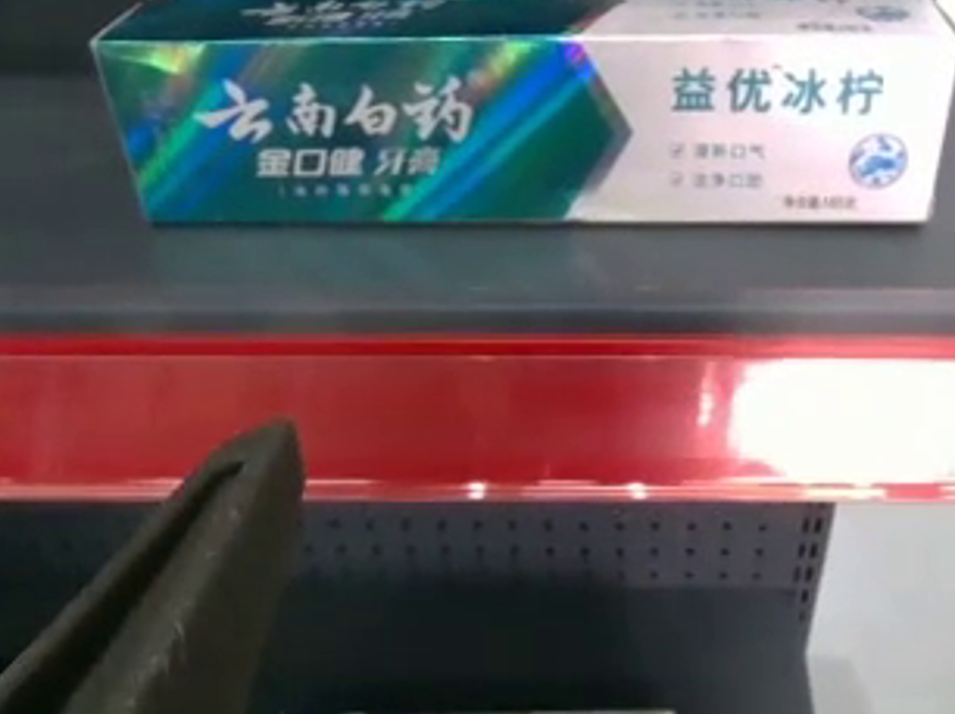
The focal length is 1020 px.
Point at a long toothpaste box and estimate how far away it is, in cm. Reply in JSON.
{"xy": [525, 104], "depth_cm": 25.8}
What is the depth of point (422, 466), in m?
0.256
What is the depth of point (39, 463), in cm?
25.5
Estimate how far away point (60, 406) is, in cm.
25.0
